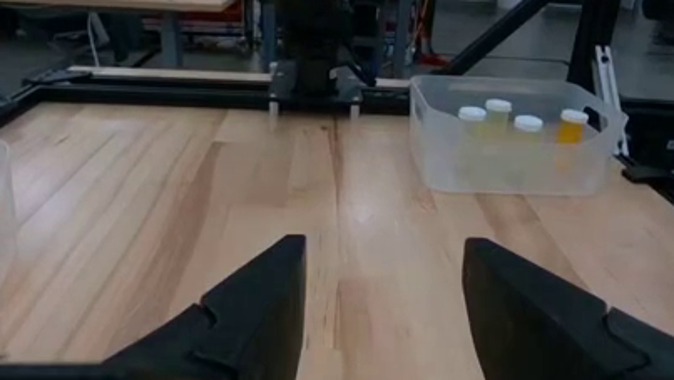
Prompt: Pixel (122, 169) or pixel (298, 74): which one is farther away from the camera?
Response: pixel (298, 74)

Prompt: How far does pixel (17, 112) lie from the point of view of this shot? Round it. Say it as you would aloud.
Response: sixty-five centimetres

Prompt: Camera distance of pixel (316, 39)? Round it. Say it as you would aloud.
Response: sixty-eight centimetres

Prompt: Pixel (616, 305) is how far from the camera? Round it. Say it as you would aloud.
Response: thirty-nine centimetres

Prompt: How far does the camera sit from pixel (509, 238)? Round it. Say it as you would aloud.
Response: forty-six centimetres

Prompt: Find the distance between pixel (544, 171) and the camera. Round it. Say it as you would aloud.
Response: fifty-two centimetres

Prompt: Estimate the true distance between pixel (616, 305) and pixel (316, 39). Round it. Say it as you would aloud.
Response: forty-six centimetres

